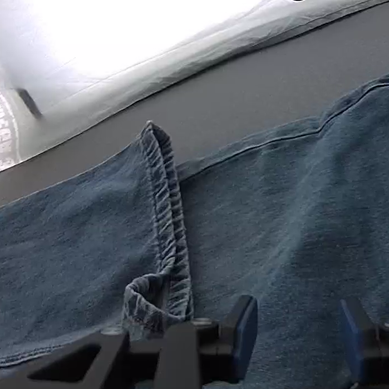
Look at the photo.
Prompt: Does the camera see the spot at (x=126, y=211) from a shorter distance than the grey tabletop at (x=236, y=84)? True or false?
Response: True

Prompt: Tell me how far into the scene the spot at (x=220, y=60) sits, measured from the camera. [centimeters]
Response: 52.1 cm

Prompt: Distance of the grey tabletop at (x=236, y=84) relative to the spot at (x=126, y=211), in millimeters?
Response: 208 mm

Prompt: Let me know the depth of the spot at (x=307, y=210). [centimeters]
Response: 25.4 cm

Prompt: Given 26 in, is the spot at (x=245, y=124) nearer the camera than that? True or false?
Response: True

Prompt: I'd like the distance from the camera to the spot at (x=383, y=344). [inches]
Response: 3.4 in

